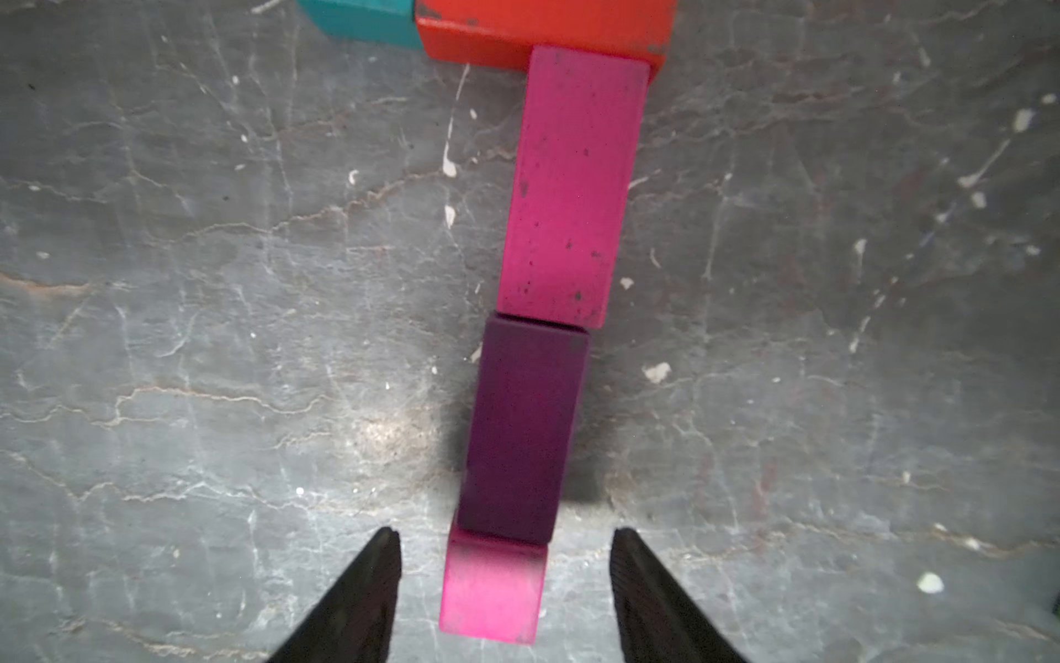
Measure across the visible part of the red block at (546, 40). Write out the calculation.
True size: about 5.9 cm
Endpoints: (422, 40), (669, 40)
Apparent size = 669 - 422 = 247 px
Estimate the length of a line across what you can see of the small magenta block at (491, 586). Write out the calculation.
True size: about 2.9 cm
Endpoints: (443, 579), (542, 594)
Apparent size = sqrt((542 - 443)^2 + (594 - 579)^2) = 100 px
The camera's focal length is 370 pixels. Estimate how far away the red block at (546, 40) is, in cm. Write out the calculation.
Depth = focal length * true size / apparent size = 370 * 5.9 / 247 = 8.8 cm
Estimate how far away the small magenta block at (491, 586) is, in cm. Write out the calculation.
Depth = focal length * true size / apparent size = 370 * 2.9 / 100 = 10.7 cm
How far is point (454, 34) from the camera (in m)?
0.09
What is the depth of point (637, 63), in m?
0.09
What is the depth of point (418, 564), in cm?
12.8
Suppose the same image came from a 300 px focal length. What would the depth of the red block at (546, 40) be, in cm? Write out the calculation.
Depth = focal length * true size / apparent size = 300 * 5.9 / 247 = 7.2 cm
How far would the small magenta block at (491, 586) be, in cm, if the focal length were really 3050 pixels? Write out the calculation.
Depth = focal length * true size / apparent size = 3050 * 2.9 / 100 = 88.5 cm
